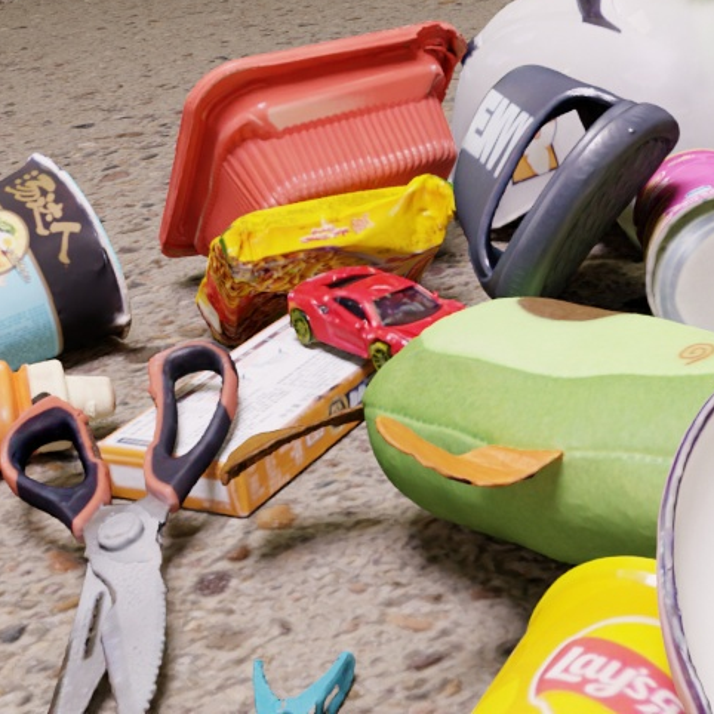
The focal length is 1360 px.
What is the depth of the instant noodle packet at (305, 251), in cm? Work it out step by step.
Edges: (197, 296), (454, 201)
True size ≈ 14.4 cm
Size in pixels = sqrt((454 - 197)^2 + (296 - 201)^2) = 274 px
Depth = focal length * true size / size in pixels = 1360 * 14.4 / 274 = 71.5 cm
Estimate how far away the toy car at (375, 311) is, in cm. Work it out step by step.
Edges: (287, 298), (463, 308)
True size ≈ 8.0 cm
Size in pixels = sqrt((463 - 287)^2 + (308 - 298)^2) = 176 px
Depth = focal length * true size / size in pixels = 1360 * 8.0 / 176 = 61.8 cm
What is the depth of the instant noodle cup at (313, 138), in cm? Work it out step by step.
Edges: (162, 252), (465, 40)
True size ≈ 20.9 cm
Size in pixels = sqrt((465 - 162)^2 + (252 - 40)^2) = 370 px
Depth = focal length * true size / size in pixels = 1360 * 20.9 / 370 = 76.8 cm
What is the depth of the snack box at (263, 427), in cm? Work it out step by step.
Edges: (117, 498), (322, 347)
True size ≈ 11.5 cm
Size in pixels = sqrt((322 - 117)^2 + (498 - 347)^2) = 255 px
Depth = focal length * true size / size in pixels = 1360 * 11.5 / 255 = 61.3 cm
